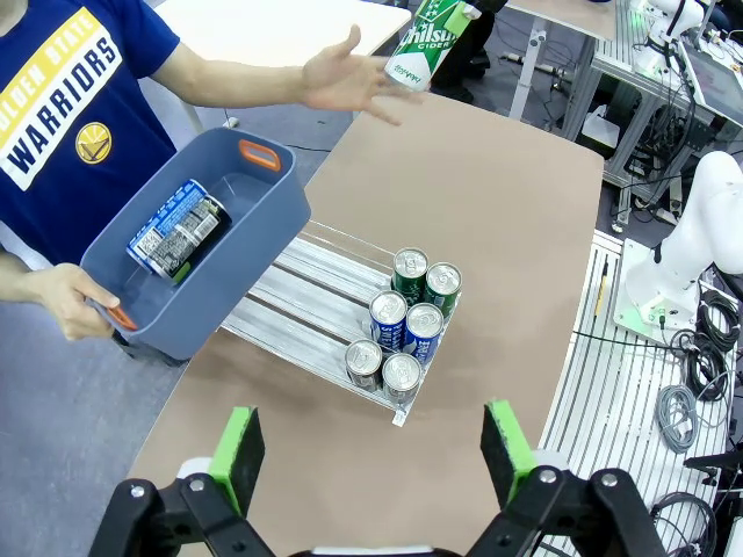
[request] Planning a pinch grasp on the blue can at (388, 308): how wide is it? No need to be exact.
[reply] 44 mm.
[request] What's the distance between the blue can at (388, 308) and the blue-grey bin at (240, 167)? No need to be exact.
[reply] 299 mm.
[request] Kindly provide the distance between the green can at (442, 20) and the dark can at (442, 277). No need to be exact.
[reply] 344 mm.
